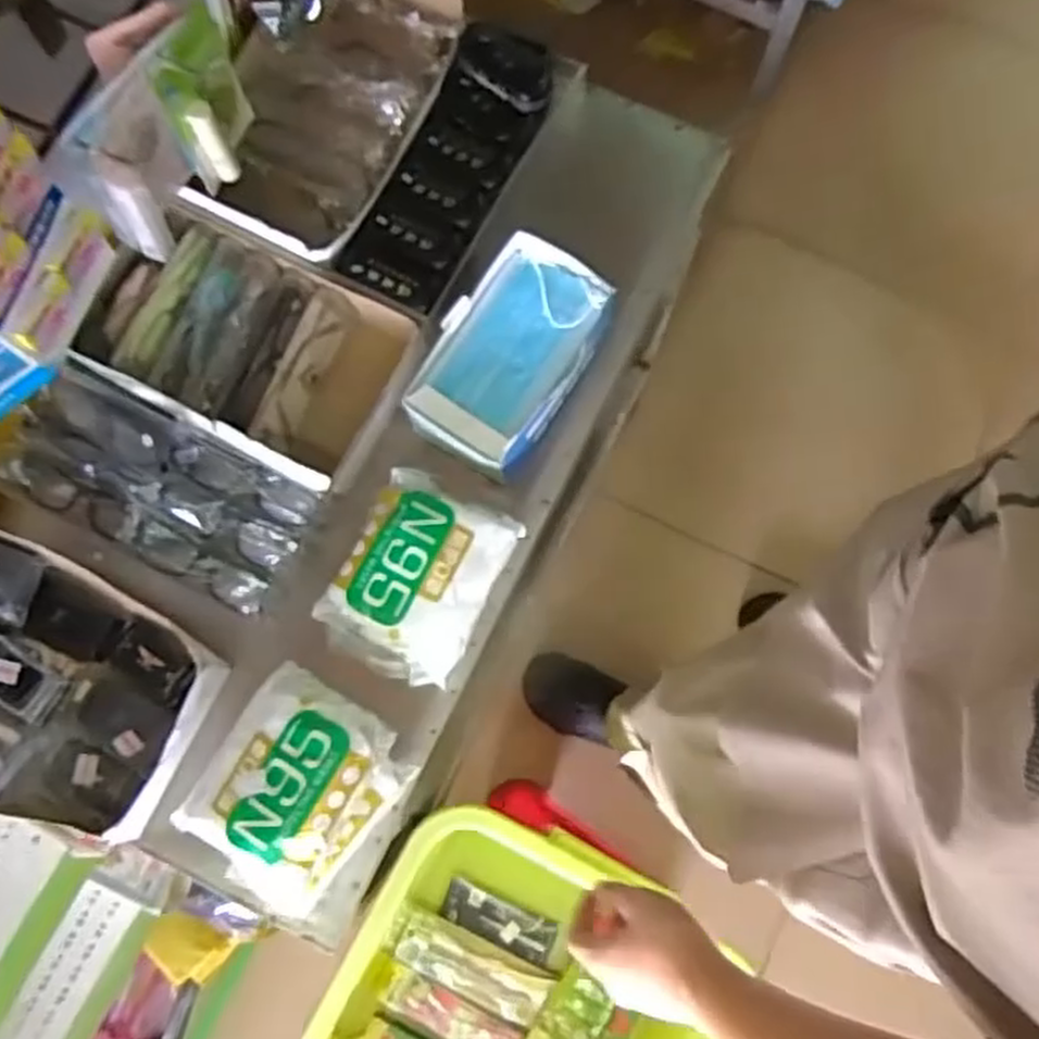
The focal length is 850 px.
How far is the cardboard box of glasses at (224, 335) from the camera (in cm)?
75.6
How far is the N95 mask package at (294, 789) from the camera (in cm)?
65.3
